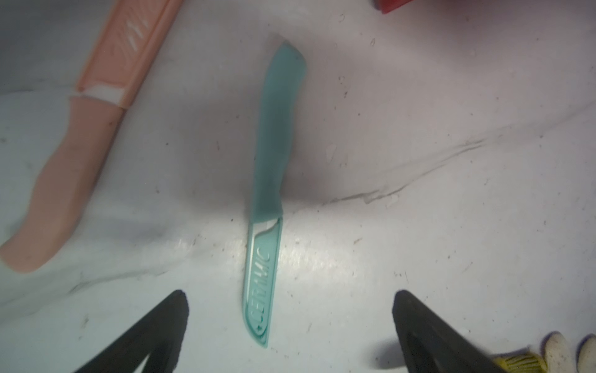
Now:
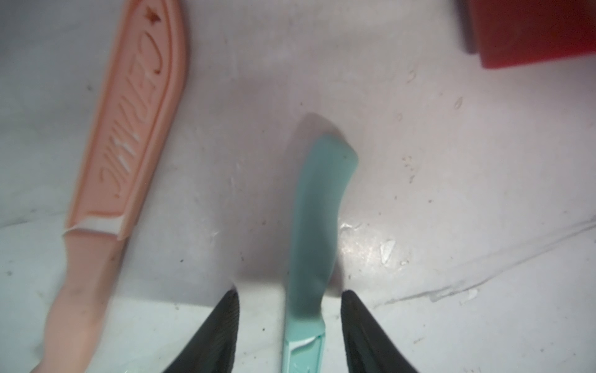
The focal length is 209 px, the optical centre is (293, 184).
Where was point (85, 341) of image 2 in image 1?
[67, 213]
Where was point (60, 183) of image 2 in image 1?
[72, 58]
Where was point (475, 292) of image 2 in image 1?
[396, 197]
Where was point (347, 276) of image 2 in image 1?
[301, 173]
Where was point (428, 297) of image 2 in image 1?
[363, 199]
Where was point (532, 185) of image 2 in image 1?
[425, 111]
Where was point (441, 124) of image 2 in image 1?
[362, 55]
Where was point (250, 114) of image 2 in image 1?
[232, 26]
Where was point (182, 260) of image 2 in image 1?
[167, 143]
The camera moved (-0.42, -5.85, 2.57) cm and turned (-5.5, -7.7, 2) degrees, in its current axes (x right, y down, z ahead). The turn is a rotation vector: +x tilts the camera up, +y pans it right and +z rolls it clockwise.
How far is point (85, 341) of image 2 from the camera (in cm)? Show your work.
In image 1: (67, 213)
Lens distortion: small, but non-square pixels can throw off triangulation
Depth ≈ 9.2 cm
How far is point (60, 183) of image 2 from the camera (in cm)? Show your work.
In image 1: (72, 58)
Lens distortion: small, but non-square pixels can throw off triangulation
Depth ≈ 7.5 cm
